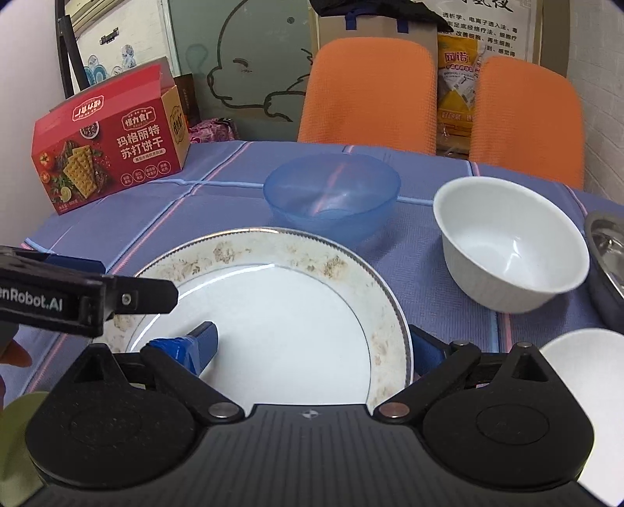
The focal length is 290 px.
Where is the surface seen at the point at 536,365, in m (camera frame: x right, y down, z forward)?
(0.070, 0.035, 0.067)

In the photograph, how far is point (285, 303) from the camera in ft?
0.51

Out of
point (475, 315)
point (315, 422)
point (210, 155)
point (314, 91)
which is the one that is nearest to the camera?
point (315, 422)

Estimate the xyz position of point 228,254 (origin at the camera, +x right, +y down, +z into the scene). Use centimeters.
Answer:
(-5.2, -0.1, 17.5)

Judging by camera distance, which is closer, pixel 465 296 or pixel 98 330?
pixel 98 330

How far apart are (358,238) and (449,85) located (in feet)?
3.19

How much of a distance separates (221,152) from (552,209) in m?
0.39

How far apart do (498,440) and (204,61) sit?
1.67 m

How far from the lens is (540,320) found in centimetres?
14.6

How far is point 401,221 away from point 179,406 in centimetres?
21.4

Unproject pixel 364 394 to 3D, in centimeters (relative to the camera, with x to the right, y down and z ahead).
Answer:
(2.2, 6.0, 11.6)

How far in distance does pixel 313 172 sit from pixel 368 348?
16.5 cm

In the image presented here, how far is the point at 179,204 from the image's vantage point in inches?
11.12

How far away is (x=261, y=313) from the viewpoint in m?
0.15

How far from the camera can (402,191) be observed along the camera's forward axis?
0.27 meters

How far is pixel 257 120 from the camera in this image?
137.2 cm

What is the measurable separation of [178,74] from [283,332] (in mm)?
1720

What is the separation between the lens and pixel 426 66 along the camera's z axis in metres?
0.55

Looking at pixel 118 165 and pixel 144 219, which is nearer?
pixel 144 219

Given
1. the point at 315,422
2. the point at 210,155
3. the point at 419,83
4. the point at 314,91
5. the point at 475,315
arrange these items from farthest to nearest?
the point at 314,91 → the point at 419,83 → the point at 210,155 → the point at 475,315 → the point at 315,422

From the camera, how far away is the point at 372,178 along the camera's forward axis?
9.03 inches

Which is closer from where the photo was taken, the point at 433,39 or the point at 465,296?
the point at 465,296

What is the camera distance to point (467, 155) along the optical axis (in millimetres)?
843
